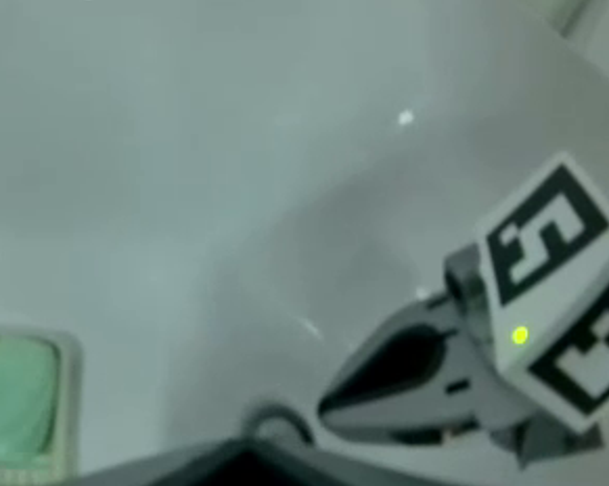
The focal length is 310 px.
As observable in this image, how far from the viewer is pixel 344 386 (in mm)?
208

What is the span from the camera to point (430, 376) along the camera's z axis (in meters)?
0.172

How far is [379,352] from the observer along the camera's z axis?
0.694 feet

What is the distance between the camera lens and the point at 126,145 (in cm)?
28.5

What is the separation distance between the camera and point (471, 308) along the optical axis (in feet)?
0.538

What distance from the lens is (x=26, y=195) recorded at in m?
0.240

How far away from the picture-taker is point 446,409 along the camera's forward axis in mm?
148

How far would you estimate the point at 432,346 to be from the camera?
0.194 m

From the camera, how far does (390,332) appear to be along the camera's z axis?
21.8 centimetres
